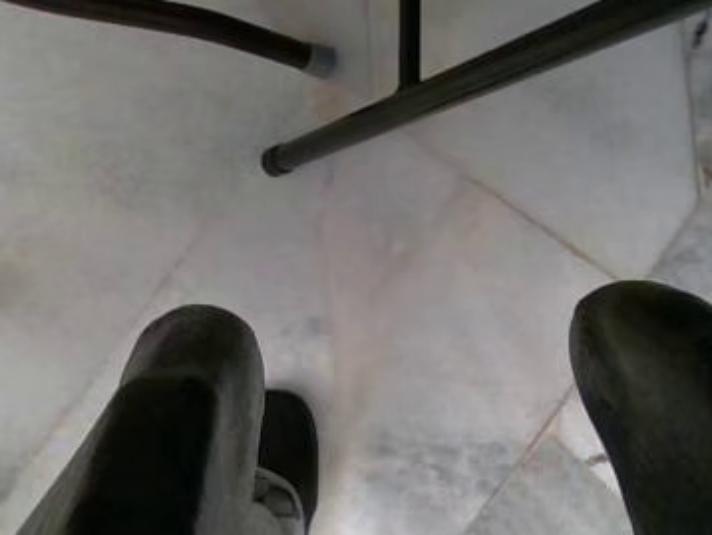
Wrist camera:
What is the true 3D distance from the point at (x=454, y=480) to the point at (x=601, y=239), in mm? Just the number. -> 228
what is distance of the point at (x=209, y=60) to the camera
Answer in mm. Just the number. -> 663
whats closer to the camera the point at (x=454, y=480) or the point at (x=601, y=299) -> point at (x=601, y=299)
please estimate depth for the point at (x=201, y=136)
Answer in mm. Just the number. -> 658
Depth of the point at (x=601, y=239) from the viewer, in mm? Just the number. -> 657
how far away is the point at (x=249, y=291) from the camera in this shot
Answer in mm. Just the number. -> 649
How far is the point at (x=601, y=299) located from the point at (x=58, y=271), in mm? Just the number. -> 613
